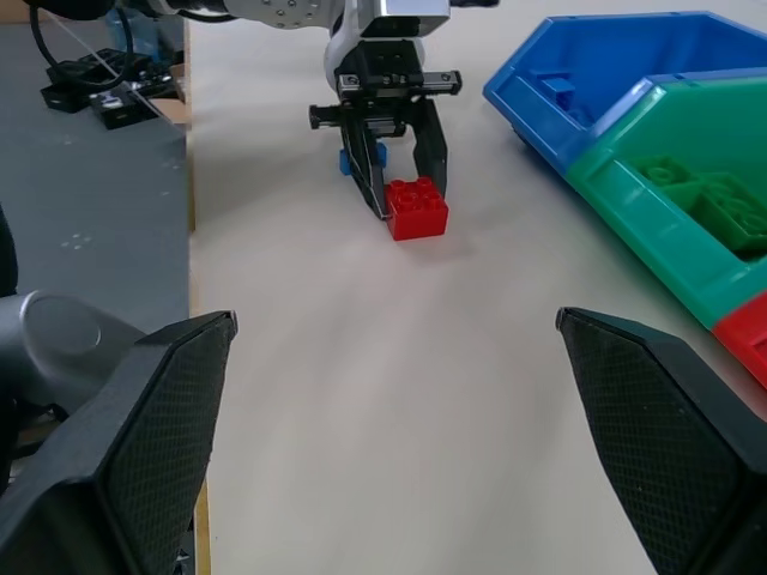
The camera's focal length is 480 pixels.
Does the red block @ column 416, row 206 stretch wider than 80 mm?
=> no
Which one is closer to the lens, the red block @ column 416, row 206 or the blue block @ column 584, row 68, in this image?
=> the red block
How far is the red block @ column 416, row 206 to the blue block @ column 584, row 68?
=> roughly 201 mm
